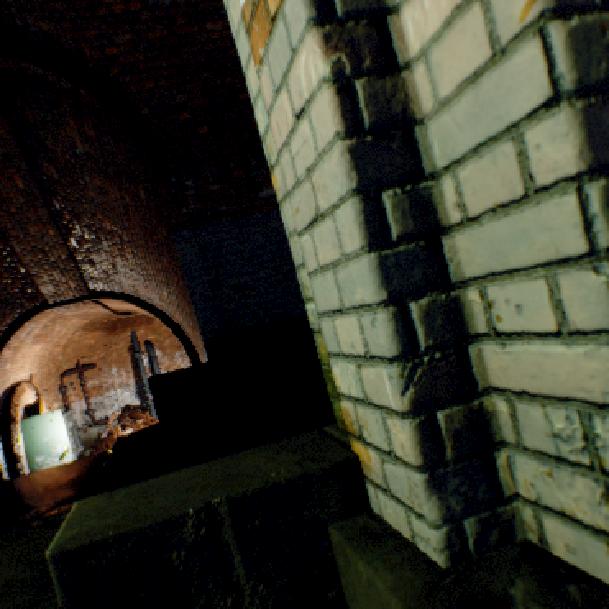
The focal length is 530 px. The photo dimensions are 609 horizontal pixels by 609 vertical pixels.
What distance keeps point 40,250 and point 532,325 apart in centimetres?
948

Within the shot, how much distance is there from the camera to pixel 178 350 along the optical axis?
2033 centimetres

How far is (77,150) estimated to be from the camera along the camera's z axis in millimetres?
7244

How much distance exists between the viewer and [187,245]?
6.07 m

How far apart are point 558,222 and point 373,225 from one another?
0.28 m

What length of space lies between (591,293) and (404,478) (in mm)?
459

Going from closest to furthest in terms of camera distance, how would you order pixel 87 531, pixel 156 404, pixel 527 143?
1. pixel 527 143
2. pixel 87 531
3. pixel 156 404

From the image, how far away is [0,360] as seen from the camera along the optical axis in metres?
10.1

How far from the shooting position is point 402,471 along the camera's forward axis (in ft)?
3.08

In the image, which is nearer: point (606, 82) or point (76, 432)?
point (606, 82)

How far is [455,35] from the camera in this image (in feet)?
2.59

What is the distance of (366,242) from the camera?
87 cm

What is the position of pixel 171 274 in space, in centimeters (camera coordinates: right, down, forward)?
(-236, -50, 906)

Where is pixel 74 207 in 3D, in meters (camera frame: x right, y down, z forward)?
(-3.74, -1.55, 8.31)

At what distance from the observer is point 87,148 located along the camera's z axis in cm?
718

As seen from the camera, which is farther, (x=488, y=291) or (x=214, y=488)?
(x=214, y=488)

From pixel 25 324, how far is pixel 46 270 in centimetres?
158

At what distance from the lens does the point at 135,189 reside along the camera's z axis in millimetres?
7574

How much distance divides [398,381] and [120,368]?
19783 millimetres

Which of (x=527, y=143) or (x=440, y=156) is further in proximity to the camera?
(x=440, y=156)

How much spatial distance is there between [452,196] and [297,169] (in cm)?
35

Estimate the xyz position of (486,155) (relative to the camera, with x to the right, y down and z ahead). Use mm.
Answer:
(256, -211, 785)

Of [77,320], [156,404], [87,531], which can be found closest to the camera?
[87,531]
